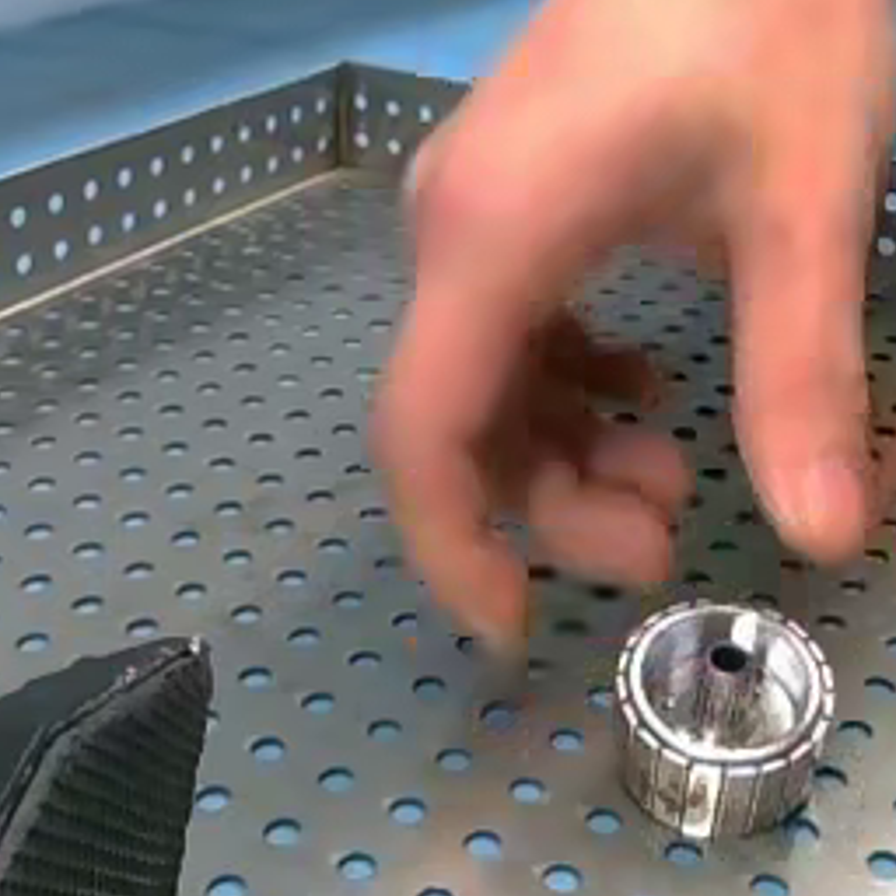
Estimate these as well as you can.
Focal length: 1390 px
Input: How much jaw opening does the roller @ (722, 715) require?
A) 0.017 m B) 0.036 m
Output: B
